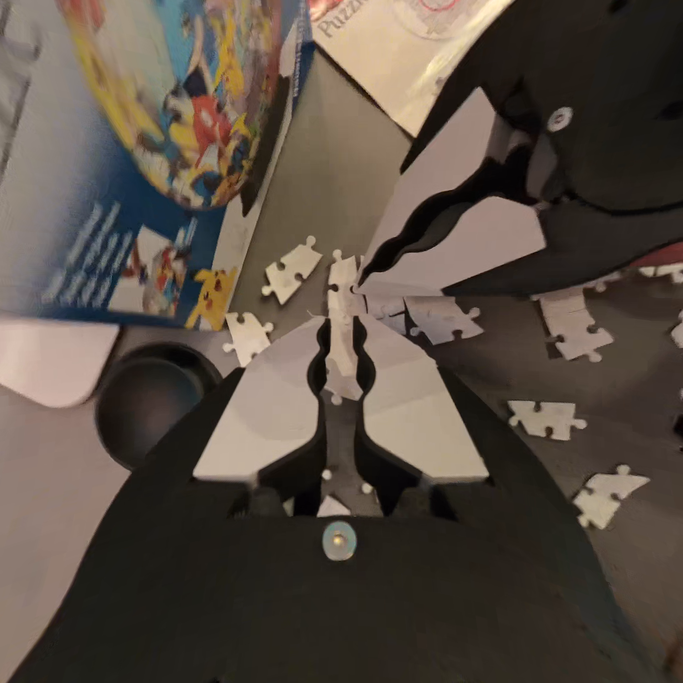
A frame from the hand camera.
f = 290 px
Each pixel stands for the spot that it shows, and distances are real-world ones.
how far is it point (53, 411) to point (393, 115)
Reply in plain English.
About 300 mm, straight-line.
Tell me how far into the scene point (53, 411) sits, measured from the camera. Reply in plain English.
About 196 mm.
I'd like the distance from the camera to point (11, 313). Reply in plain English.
It's roughly 73 mm from the lens.
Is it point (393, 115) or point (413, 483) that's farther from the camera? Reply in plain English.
I think point (393, 115).
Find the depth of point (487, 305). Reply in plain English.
180 mm from the camera.
